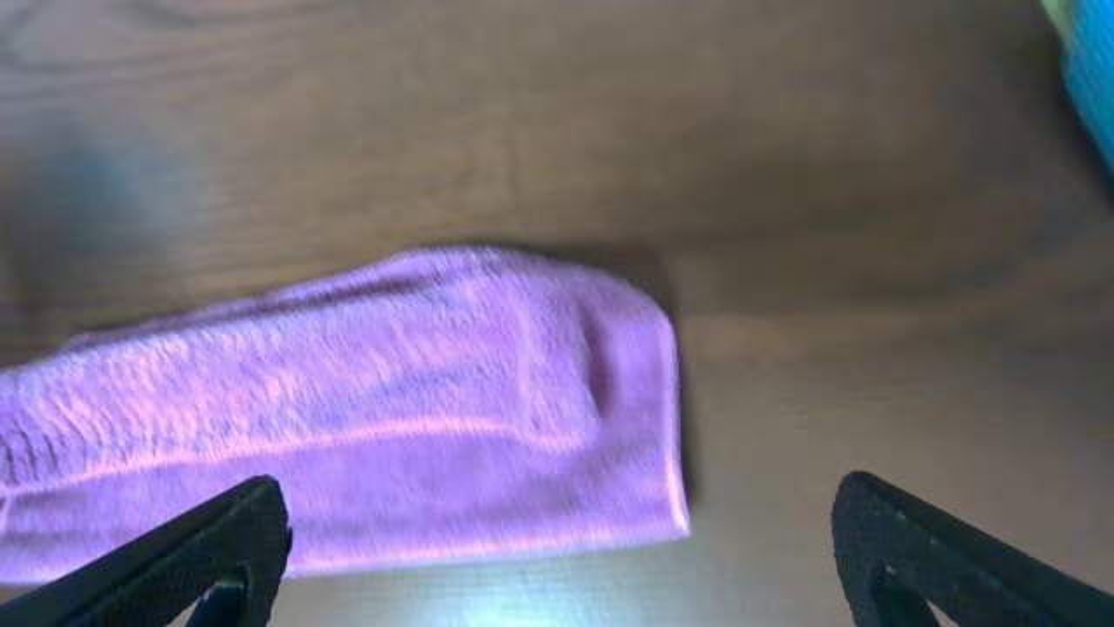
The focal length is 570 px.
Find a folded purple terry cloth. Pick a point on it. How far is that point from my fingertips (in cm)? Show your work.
Where the fingertips would meet: pixel (550, 518), depth ≈ 9.5 cm
Folded purple terry cloth: pixel (348, 418), depth ≈ 22.8 cm
Forward = object depth - fingertip depth = 22.8 - 9.5 = 13.3 cm
Right of the fingertips ≈ -8.2 cm
Down from the fingertips ≈ 0.9 cm
Straight-line distance = √(forward² + right² + down²) = √(13.3² + (-8.2)² + 0.9²) = 15.7 cm
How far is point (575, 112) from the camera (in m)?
0.240
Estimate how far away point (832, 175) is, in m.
0.208
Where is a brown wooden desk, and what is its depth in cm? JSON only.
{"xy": [836, 262], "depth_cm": 20.3}
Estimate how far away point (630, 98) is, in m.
0.235
